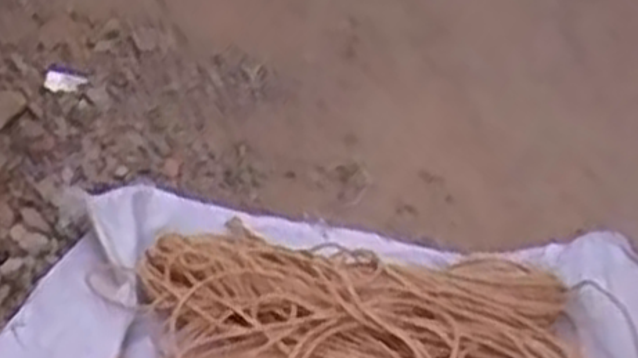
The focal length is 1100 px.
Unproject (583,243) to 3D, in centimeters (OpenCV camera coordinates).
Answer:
(32.6, 8.1, 138.2)

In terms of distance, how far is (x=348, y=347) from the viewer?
1200mm

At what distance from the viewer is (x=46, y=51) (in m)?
1.806

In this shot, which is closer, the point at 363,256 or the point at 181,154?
the point at 363,256

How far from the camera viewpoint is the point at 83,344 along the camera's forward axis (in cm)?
119.3

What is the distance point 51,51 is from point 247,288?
2.400 ft

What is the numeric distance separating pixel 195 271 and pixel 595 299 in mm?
470

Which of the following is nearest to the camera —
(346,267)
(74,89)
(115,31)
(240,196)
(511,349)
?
(511,349)

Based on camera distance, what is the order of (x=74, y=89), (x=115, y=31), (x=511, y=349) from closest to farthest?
1. (x=511, y=349)
2. (x=74, y=89)
3. (x=115, y=31)

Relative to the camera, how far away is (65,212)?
54.94 inches

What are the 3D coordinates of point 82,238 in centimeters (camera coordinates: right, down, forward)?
(-29.8, 7.5, 136.4)

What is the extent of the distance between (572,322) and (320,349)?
305mm

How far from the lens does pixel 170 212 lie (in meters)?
1.446

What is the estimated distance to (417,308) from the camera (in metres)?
1.248

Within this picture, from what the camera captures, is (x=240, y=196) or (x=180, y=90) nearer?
(x=240, y=196)

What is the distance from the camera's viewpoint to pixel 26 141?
1565 millimetres

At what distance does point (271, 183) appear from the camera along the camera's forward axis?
62.36 inches

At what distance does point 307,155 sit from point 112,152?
0.955ft

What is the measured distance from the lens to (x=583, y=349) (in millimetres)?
1266

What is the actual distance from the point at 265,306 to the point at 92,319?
7.74 inches

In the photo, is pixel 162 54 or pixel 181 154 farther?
pixel 162 54

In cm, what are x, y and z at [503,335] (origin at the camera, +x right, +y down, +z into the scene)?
(19.8, 16.9, 119.7)

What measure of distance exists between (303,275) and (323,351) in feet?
0.399
